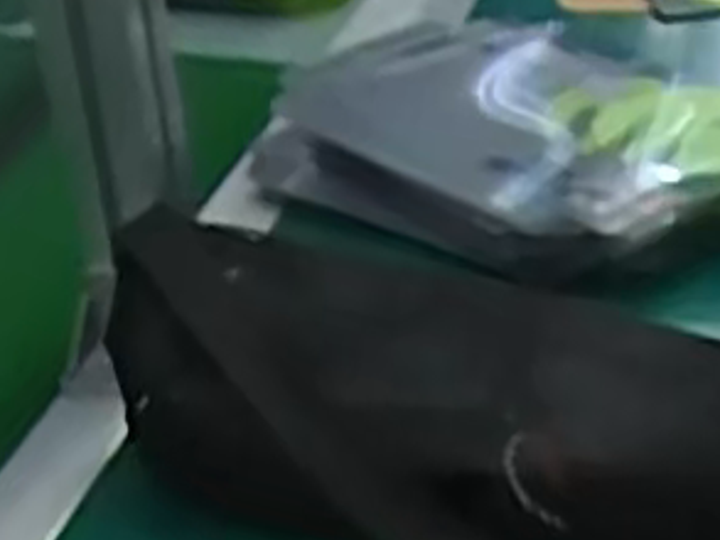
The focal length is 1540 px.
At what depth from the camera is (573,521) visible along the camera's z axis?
20.58 inches

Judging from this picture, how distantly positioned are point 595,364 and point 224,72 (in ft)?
1.470

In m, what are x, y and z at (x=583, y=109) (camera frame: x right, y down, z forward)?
(0.110, -0.079, 0.757)

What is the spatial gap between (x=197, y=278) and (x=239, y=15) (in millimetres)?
446

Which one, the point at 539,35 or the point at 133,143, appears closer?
the point at 133,143

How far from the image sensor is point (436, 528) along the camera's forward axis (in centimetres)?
51.1

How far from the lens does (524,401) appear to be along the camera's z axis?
549 mm

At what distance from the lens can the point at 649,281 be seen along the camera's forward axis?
0.696 m

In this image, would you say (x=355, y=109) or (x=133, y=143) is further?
(x=355, y=109)

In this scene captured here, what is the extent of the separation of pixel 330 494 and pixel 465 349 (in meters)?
0.079

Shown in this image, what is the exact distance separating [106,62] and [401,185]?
17.8 cm

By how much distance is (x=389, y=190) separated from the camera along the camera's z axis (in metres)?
0.727

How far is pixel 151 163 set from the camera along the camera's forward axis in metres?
0.609

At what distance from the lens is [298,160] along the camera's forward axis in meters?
0.759

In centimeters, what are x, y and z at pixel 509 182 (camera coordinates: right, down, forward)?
(6.8, -3.9, 69.5)

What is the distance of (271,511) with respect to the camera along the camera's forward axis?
54.4 centimetres

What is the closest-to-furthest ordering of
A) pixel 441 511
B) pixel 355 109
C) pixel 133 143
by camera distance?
pixel 441 511 < pixel 133 143 < pixel 355 109

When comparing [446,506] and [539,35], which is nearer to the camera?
[446,506]

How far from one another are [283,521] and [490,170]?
0.758 feet

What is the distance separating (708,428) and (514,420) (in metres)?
0.072

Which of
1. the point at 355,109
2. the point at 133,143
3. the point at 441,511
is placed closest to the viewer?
the point at 441,511

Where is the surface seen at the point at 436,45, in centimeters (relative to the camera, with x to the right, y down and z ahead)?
(4.0, -11.7, 81.4)

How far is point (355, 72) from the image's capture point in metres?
0.813
